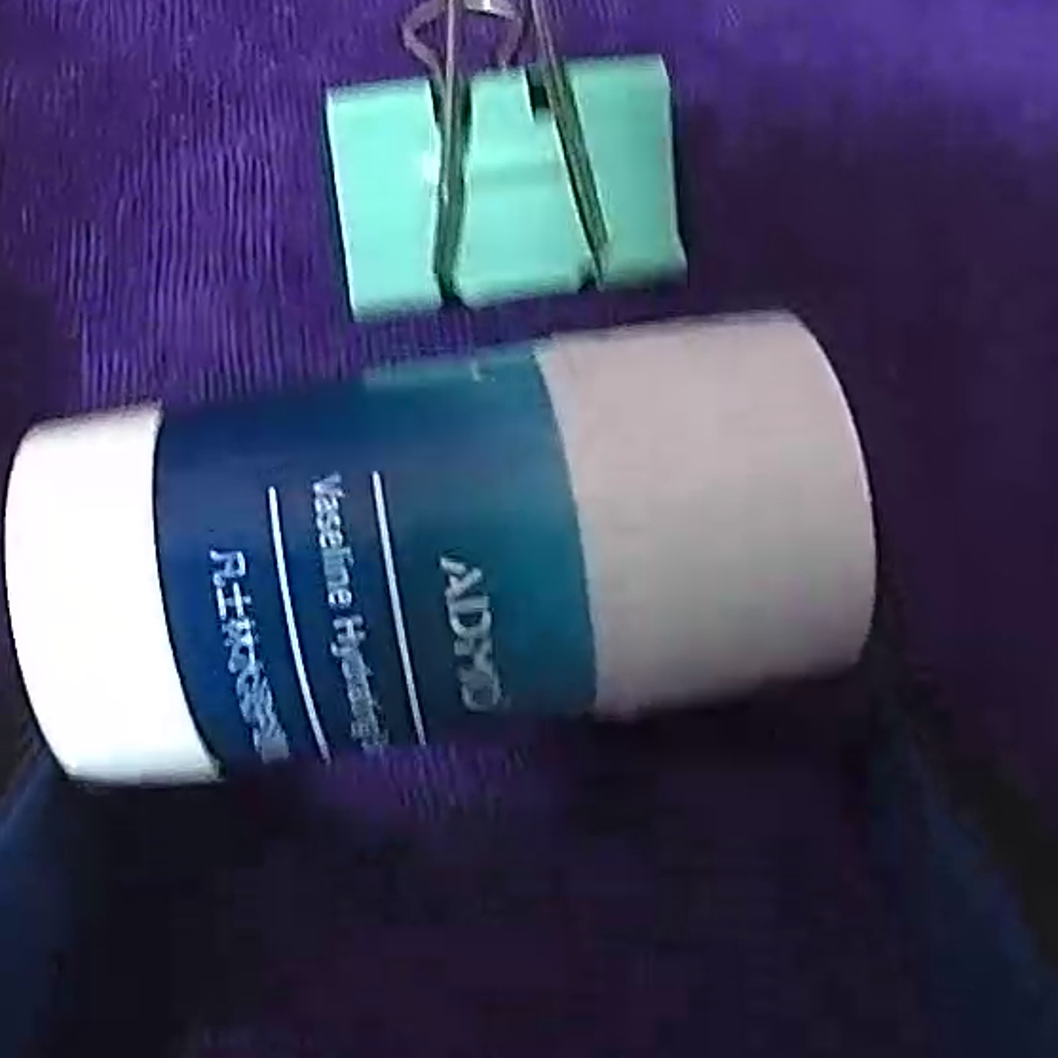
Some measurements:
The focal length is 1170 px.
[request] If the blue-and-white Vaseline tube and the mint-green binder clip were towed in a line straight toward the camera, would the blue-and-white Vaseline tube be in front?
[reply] yes
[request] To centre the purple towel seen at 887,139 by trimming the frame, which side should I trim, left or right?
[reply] left
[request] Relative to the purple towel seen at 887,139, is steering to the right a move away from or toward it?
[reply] toward
